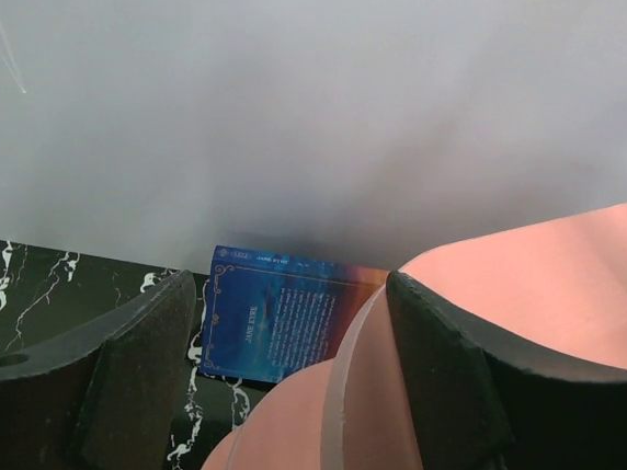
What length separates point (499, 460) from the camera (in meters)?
0.073

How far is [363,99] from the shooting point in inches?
12.49

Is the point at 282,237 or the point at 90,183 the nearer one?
the point at 90,183

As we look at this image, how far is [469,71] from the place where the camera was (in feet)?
0.982

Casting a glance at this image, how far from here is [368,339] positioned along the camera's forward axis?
0.476 feet

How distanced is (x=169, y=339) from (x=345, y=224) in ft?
1.113

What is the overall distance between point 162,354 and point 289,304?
12.40 inches

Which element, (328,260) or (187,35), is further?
(328,260)

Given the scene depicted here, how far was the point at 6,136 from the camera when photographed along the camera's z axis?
1.112ft

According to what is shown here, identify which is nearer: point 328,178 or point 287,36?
point 287,36

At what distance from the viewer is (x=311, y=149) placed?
359 millimetres

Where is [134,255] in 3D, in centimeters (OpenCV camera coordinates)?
(-21.1, 2.4, 49.4)

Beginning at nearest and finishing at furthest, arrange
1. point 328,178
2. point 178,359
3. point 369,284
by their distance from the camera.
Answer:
point 178,359
point 328,178
point 369,284

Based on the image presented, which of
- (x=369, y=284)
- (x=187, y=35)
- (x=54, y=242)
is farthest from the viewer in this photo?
(x=54, y=242)

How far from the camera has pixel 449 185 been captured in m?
0.400

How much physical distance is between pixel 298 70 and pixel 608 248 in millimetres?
215

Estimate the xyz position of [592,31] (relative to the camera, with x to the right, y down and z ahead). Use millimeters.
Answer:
(180, -132, 277)

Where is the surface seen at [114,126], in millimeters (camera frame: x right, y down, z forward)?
(-159, -87, 333)

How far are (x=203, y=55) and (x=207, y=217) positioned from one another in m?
0.186

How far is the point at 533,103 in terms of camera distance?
324 mm

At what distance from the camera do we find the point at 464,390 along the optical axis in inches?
3.40

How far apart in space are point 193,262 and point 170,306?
0.402 metres

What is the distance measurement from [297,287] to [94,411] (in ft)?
1.127
